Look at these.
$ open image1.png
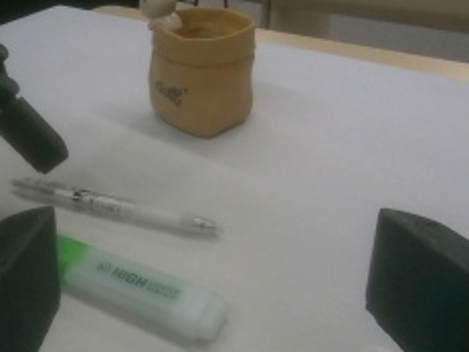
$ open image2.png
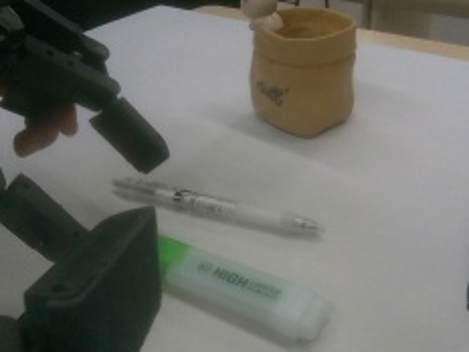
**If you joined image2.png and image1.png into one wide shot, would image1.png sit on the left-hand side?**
No

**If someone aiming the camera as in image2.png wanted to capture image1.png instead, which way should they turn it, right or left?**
Right

